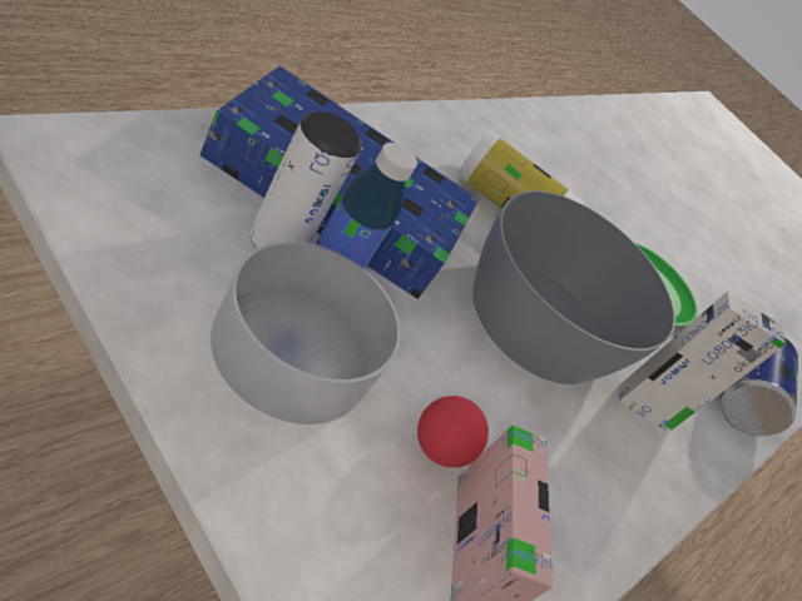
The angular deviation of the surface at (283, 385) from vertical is 1 degree.
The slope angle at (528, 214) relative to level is 80 degrees.
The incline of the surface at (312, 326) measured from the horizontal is 0 degrees.
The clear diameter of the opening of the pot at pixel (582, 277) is 200 mm.
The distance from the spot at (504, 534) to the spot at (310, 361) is 209 mm.
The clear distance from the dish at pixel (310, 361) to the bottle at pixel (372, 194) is 9 mm.
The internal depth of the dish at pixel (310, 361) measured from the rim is 56 mm.
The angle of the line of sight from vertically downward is 50 degrees.
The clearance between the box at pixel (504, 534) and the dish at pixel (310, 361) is 99 mm.
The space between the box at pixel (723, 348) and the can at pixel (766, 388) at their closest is 70 mm.
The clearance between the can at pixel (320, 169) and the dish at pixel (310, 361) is 27 mm.
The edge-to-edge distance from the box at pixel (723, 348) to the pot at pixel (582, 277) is 6 mm.
